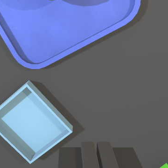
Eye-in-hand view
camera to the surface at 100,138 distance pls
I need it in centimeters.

36 centimeters

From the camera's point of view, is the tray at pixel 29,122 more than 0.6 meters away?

nope

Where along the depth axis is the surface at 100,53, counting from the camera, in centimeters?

32 centimeters

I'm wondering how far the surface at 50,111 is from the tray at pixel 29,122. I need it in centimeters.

4 centimeters

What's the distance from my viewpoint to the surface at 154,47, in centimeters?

32 centimeters

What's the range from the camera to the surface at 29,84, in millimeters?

322 millimeters

